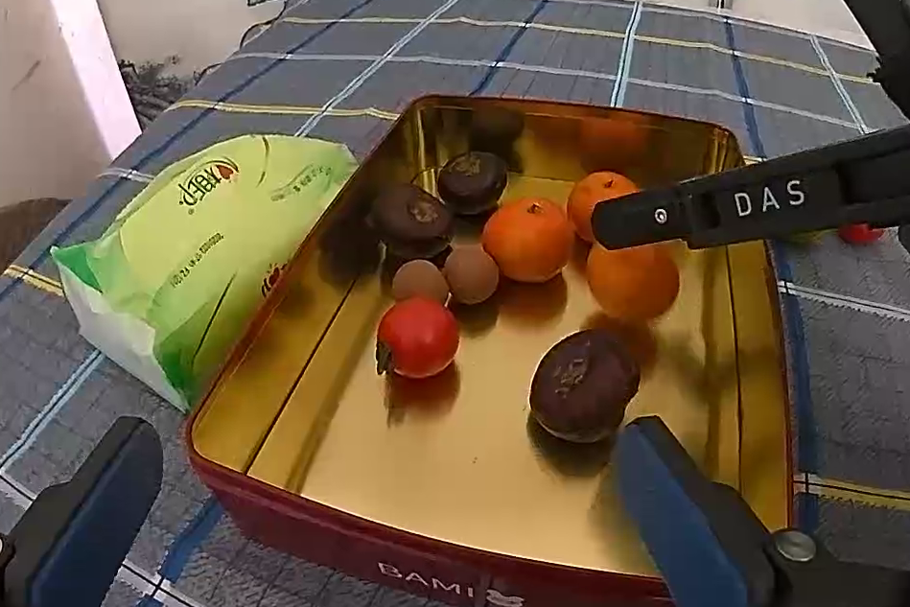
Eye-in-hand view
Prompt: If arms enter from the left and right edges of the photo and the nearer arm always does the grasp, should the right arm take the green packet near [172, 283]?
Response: no

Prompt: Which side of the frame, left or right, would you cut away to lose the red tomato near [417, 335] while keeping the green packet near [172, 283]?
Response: right

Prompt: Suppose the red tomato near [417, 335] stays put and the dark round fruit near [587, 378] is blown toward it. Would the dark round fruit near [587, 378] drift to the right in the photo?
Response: no

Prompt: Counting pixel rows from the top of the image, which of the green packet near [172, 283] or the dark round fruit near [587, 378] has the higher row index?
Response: the dark round fruit

